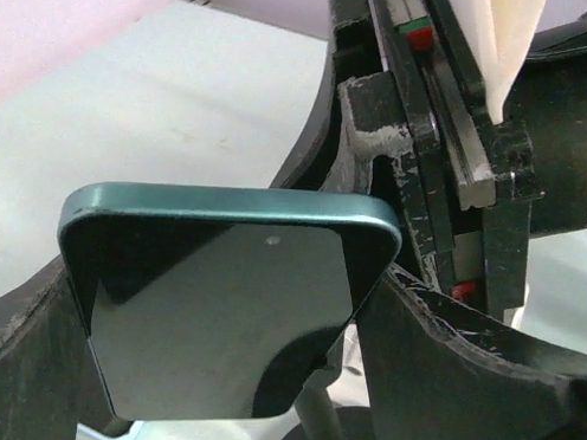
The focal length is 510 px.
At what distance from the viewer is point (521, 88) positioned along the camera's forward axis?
13.0 cm

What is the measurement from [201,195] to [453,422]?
2.12 inches

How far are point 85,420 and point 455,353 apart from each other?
2.91 inches

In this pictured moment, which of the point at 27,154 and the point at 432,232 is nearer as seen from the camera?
the point at 432,232

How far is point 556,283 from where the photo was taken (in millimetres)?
417

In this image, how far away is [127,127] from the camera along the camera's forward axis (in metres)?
0.564

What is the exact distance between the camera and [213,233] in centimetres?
9.1

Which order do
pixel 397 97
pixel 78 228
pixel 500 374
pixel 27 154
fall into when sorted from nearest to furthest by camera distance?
1. pixel 500 374
2. pixel 78 228
3. pixel 397 97
4. pixel 27 154

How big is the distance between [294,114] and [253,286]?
482mm

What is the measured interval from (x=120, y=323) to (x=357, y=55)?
90 mm

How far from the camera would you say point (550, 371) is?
0.213 ft

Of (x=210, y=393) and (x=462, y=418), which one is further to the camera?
(x=210, y=393)

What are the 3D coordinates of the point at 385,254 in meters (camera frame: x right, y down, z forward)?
(0.018, 0.007, 0.104)

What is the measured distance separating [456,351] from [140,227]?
0.179 ft

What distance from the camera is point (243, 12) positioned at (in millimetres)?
850

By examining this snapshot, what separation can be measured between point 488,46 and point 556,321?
34.8 centimetres

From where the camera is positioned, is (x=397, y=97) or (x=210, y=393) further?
(x=210, y=393)

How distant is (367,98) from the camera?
0.375ft

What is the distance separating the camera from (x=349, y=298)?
11.6 centimetres

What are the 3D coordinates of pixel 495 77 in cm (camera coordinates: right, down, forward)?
(4.0, -2.8, 10.3)

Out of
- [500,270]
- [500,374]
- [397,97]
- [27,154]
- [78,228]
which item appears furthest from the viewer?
[27,154]

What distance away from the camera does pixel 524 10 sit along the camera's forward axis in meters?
0.093

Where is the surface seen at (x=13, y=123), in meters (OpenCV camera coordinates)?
(-0.337, -0.116, 0.576)
